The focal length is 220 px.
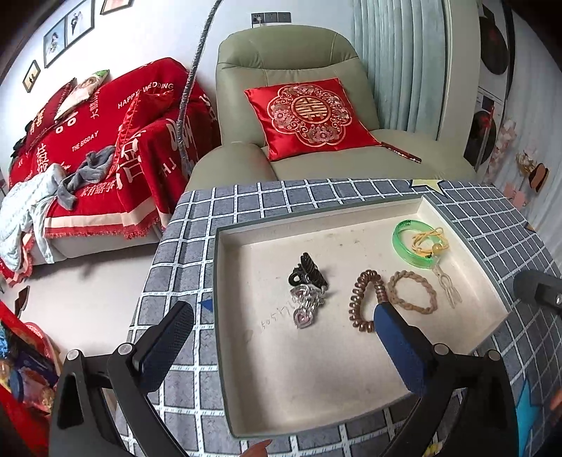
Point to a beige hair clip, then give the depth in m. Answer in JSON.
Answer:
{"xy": [450, 288], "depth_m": 0.191}

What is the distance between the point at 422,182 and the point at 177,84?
1304mm

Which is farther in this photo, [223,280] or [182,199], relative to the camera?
[182,199]

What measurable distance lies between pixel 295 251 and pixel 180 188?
1.904 ft

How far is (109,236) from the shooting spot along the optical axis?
0.752 metres

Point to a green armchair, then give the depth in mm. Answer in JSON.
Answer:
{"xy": [316, 169], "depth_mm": 600}

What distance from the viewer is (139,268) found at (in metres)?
0.930

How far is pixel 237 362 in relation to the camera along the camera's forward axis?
162 mm

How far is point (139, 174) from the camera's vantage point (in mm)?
601

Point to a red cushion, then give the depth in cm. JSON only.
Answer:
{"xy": [309, 116], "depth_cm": 67.2}

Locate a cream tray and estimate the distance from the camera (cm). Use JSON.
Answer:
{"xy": [225, 281], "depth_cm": 21.6}

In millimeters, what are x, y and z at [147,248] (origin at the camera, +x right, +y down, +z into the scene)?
(-739, 46, 1015)

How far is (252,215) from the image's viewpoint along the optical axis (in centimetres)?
30.8

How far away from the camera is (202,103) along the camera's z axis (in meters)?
1.011

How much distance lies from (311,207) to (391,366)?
234 millimetres

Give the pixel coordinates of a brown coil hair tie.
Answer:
(362, 302)

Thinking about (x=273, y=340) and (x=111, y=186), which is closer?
(x=273, y=340)

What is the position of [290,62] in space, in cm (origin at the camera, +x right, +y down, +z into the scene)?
(3.3, -81.6, 75.0)

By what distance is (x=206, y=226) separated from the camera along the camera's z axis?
297 millimetres

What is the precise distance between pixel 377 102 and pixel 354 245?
3.802 ft

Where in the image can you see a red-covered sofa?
(88, 148)

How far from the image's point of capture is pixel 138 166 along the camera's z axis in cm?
58.4

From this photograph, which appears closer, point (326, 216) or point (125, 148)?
point (326, 216)
